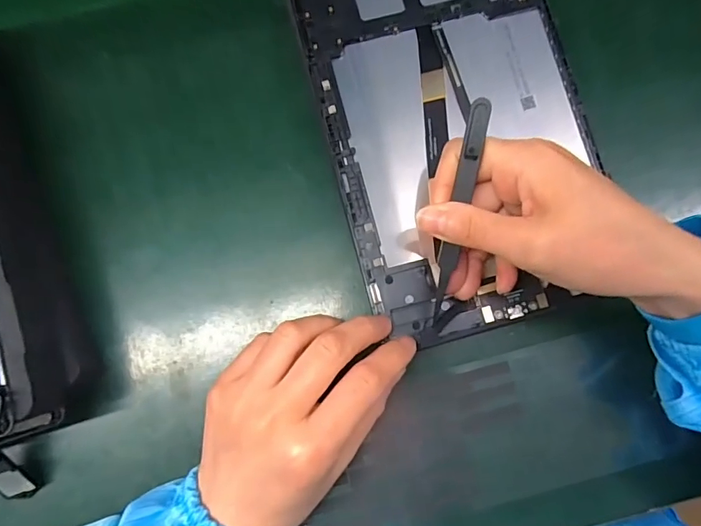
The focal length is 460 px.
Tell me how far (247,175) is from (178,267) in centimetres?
7.2

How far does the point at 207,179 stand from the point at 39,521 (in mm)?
225

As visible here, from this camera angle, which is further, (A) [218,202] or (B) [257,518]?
(A) [218,202]

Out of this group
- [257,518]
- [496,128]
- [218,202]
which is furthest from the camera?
[218,202]

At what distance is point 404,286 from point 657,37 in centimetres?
25.1

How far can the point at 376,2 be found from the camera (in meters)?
0.285

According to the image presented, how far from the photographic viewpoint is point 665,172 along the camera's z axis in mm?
288

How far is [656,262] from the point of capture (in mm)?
193

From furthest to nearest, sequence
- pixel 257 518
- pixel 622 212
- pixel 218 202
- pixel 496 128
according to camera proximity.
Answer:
pixel 218 202 → pixel 496 128 → pixel 257 518 → pixel 622 212

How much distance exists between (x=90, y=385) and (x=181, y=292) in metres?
0.072

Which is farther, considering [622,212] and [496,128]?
[496,128]

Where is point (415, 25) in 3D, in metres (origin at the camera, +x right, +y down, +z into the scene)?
(0.040, -0.146, 0.281)

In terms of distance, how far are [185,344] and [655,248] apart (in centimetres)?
25.6

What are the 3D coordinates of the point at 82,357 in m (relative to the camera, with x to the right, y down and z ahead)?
(-0.155, 0.055, 0.272)

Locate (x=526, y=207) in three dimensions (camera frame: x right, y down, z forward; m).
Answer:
(0.082, -0.026, 0.211)

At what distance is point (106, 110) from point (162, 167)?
0.055 metres

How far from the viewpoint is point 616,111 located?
294 mm

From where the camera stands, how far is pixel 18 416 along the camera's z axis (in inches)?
9.11

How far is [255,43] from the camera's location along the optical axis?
1.019 ft

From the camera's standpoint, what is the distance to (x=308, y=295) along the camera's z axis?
288mm

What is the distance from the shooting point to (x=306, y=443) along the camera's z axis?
20.2 cm

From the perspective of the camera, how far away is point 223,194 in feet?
0.980
